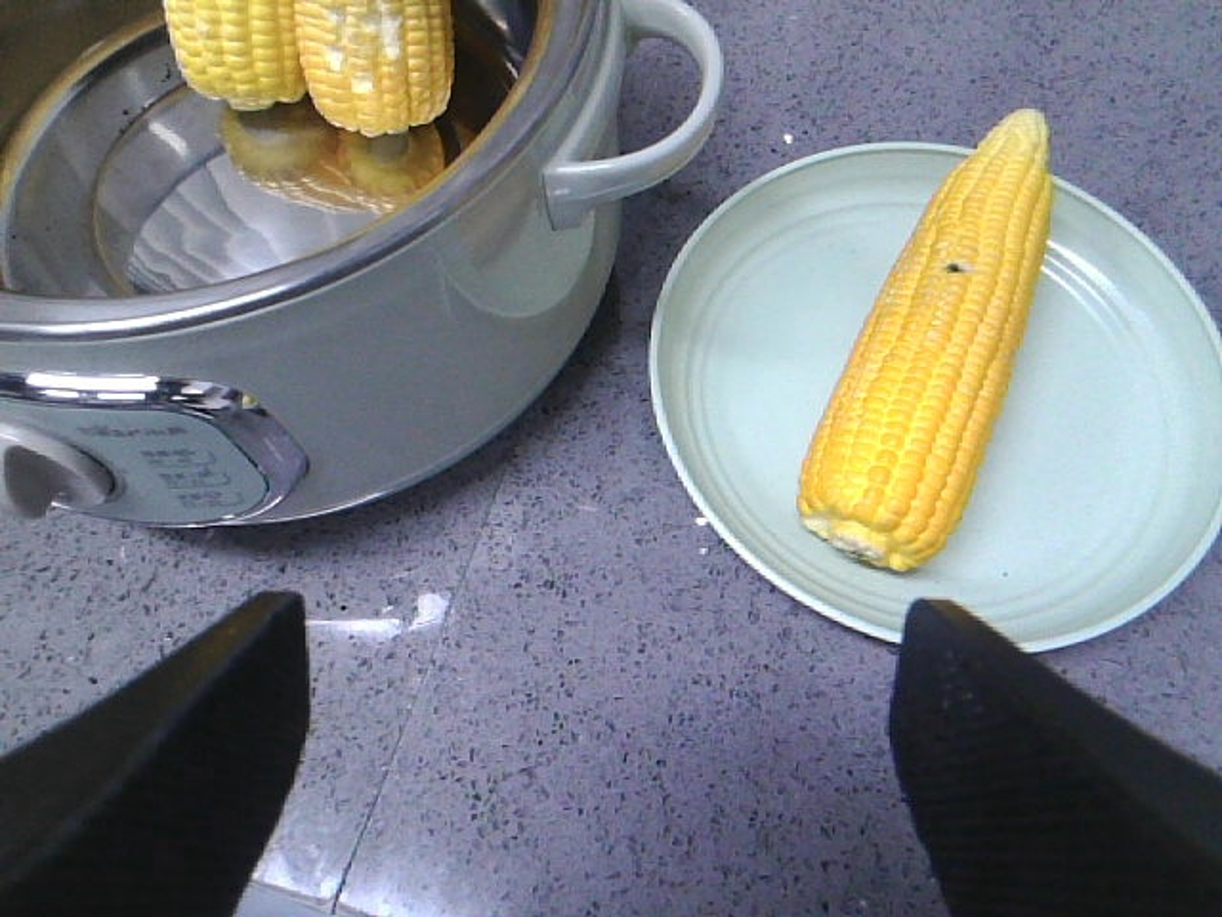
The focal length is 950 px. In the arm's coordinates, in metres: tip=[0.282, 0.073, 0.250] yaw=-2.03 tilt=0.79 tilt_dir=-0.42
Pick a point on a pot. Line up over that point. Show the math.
Pot: pixel (243, 339)
Going straight down, the gripper lands at: (622, 778)
Gap right in the picture: about -0.089 m
Gap up in the picture: about 0.088 m
Picture right, in the arm's axes = (cos(yaw), sin(yaw)) = (cos(-2.03), sin(-2.03)) = (-0.443, -0.896)
Picture up, in the arm's axes = (-sin(yaw), cos(yaw)) = (0.896, -0.443)
Move = gap right * picture right + gap up * picture up = -0.089 * (-0.443, -0.896) + 0.088 * (0.896, -0.443) = (0.118, 0.041) m
Target = tip + move = (0.282, 0.073) + (0.118, 0.041) = (0.400, 0.114) m
Distance to move = sqrt(0.118^2 + 0.041^2) = 0.125 m
Lined up before the move (within 0.02 m)? 0.125 >= 0.02, so no
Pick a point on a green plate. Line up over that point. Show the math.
Green plate: pixel (1093, 514)
Going straight down, the gripper lands at: (622, 778)
Gap right in the picture: about 0.156 m
Gap up in the picture: about 0.085 m
Picture right, in the arm's axes = (cos(yaw), sin(yaw)) = (cos(-2.03), sin(-2.03)) = (-0.443, -0.896)
Picture up, in the arm's axes = (-sin(yaw), cos(yaw)) = (0.896, -0.443)
Move = gap right * picture right + gap up * picture up = 0.156 * (-0.443, -0.896) + 0.085 * (0.896, -0.443) = (0.007, -0.177) m
Target = tip + move = (0.282, 0.073) + (0.007, -0.177) = (0.289, -0.104) m
Distance to move = sqrt(0.007^2 + (-0.177)^2) = 0.177 m
Lined up before the move (within 0.02 m)? 0.177 >= 0.02, so no
